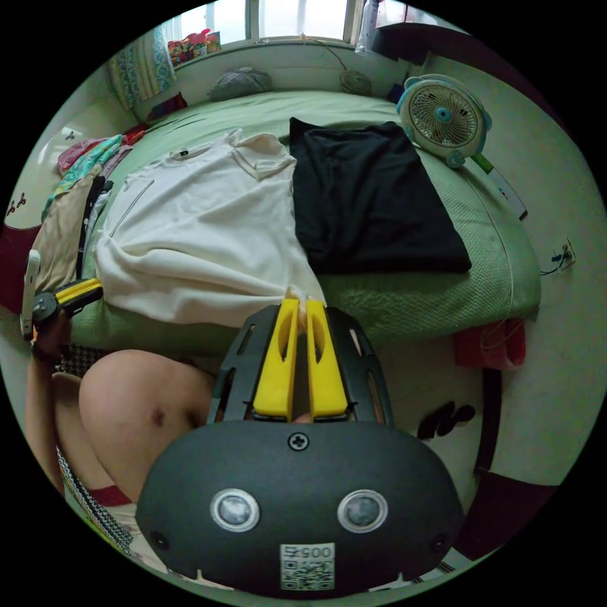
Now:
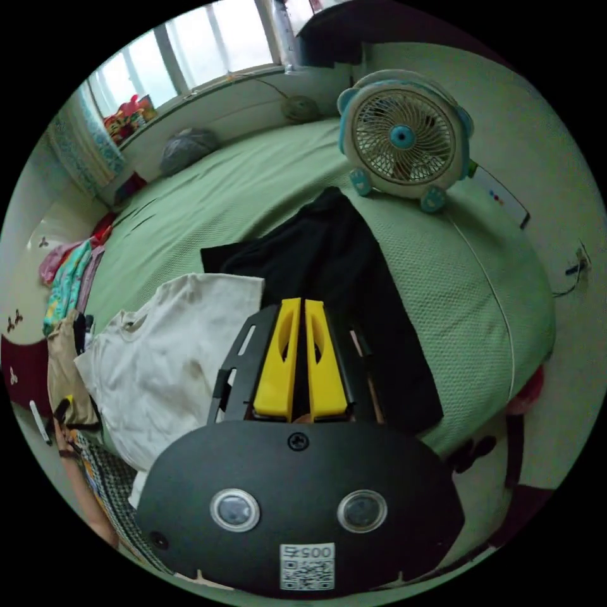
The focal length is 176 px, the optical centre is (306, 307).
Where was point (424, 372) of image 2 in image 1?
[455, 231]
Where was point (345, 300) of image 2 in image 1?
[402, 170]
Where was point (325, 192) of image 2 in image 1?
[387, 123]
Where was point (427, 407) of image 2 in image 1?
[462, 251]
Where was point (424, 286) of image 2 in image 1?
[448, 194]
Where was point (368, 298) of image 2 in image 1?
[416, 176]
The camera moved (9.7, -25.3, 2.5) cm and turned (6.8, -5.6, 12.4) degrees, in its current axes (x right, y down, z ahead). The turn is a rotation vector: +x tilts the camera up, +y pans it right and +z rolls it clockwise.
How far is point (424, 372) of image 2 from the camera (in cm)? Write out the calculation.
Match in image 1: (455, 231)
Lens distortion: too large to triangulate
Depth by eye ≈ 19.7 cm
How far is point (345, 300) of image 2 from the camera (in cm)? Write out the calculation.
Match in image 1: (402, 170)
Lens distortion: too large to triangulate
Depth by eye ≈ 23.3 cm
